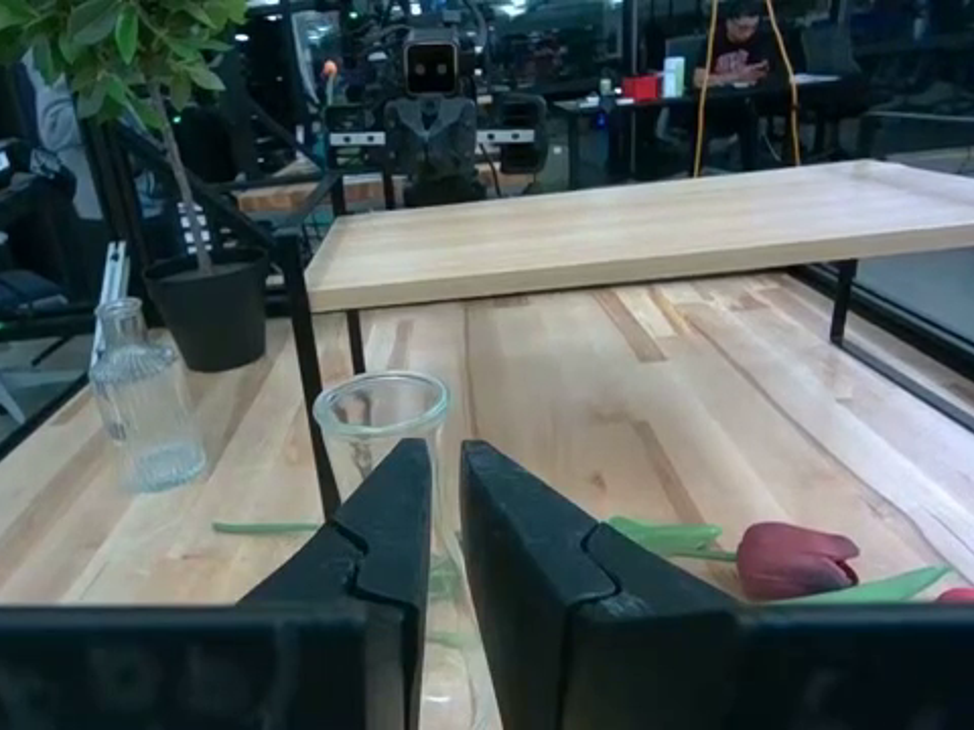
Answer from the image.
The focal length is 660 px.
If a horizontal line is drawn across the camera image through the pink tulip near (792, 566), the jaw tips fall above it.
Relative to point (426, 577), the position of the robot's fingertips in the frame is higher.
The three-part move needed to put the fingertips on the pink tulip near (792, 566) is 0.16 meters right, 0.13 meters down and 0.14 meters forward.
